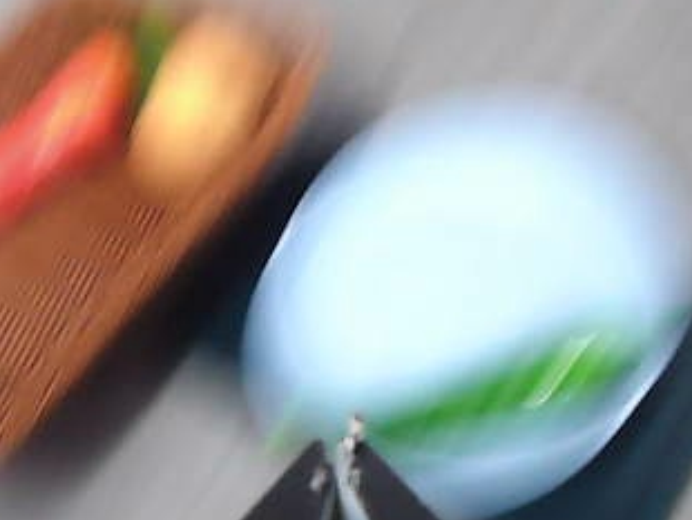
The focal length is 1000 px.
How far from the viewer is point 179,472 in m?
0.486

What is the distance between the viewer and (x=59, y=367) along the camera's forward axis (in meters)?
0.451

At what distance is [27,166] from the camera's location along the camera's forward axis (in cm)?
55.4

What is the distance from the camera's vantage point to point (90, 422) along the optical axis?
50.7 cm

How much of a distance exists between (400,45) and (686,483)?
0.309 metres

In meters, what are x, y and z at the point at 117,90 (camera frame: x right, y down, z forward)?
(-0.127, -0.094, 0.560)

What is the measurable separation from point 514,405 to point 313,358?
0.100 m

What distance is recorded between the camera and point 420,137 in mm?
571

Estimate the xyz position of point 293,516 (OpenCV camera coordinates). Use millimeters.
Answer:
(-5, 27, 104)

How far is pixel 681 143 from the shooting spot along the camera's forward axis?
0.541 m

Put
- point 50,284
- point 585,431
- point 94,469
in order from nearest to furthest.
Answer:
point 585,431, point 94,469, point 50,284

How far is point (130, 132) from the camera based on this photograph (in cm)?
57.0

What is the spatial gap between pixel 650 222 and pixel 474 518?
18.3 cm

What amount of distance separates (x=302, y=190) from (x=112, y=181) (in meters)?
0.110

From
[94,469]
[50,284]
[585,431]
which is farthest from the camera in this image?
[50,284]

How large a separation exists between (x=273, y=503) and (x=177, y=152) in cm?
43.0

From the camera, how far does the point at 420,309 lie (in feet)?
1.660

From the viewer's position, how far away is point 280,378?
1.640ft

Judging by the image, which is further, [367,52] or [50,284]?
[367,52]

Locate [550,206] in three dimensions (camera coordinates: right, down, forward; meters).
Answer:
(0.106, -0.028, 0.523)

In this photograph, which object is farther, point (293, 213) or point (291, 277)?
point (293, 213)

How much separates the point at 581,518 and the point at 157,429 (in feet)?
0.681
